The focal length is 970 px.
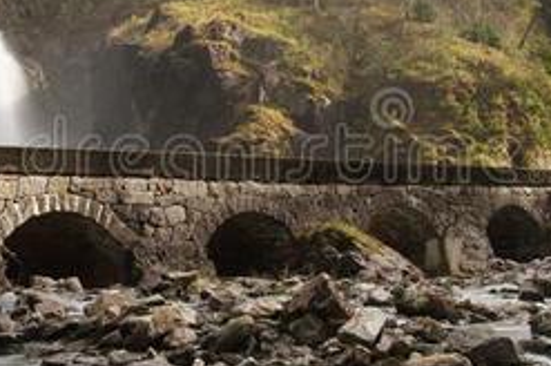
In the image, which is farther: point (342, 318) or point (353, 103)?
point (353, 103)

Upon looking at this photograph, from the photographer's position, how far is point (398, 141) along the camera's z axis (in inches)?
2097

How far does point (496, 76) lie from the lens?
188ft

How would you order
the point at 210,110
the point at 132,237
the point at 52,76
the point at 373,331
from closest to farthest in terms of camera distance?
the point at 373,331
the point at 132,237
the point at 210,110
the point at 52,76

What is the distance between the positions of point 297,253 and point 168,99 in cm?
3451

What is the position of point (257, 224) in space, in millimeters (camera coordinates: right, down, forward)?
(-478, 1102, 26249)

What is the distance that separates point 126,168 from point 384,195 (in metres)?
9.65

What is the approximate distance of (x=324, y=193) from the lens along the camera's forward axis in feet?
86.9

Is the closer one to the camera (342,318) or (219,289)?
(342,318)

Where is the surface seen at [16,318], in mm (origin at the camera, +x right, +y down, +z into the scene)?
(-3679, 1914, 13916)

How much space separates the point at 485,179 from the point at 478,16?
155ft

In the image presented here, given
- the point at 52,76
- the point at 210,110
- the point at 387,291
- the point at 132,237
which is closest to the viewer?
the point at 387,291

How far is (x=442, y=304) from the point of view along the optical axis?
1444cm

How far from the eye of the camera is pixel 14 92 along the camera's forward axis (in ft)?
186

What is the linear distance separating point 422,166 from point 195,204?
9.58m

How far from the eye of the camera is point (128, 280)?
21.8 meters

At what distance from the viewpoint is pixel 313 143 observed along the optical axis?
53.5 metres

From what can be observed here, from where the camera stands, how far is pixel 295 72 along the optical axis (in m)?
57.4

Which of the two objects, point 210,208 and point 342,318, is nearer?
point 342,318

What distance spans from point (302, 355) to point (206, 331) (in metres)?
1.82

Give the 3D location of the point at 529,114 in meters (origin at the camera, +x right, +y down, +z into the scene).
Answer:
(14.79, -3.97, 56.40)

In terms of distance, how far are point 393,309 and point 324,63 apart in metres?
46.5

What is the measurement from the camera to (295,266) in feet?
83.9
